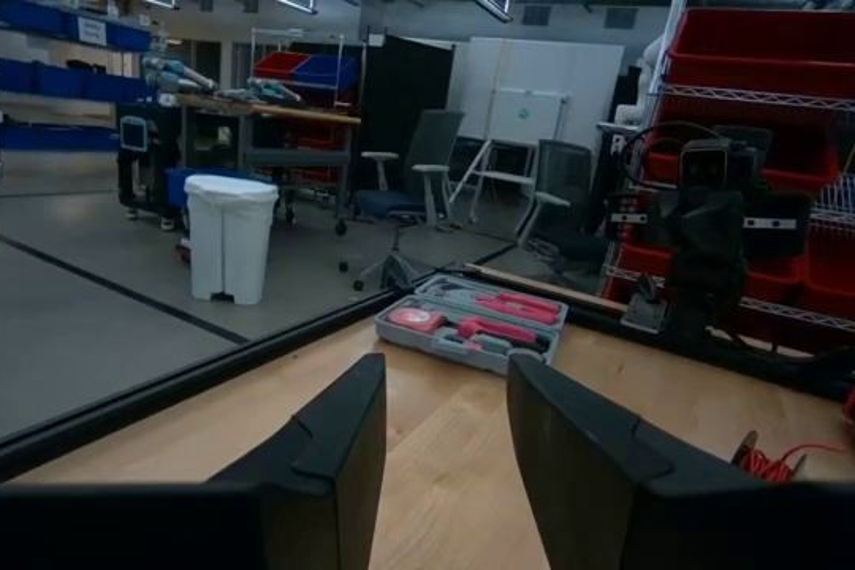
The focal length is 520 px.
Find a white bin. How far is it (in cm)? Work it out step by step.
Pixel: (231, 203)
Edges: (192, 235), (266, 244)
Size in the image = √((266 − 192)² + (244 − 235)²) = 75 px
Actual size ≈ 37.3 cm
Depth = focal length × actual size / size in the image = 520 × 37.3 / 75 = 258.6 cm
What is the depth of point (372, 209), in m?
3.254
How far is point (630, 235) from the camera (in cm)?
65.1
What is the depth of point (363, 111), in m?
4.826
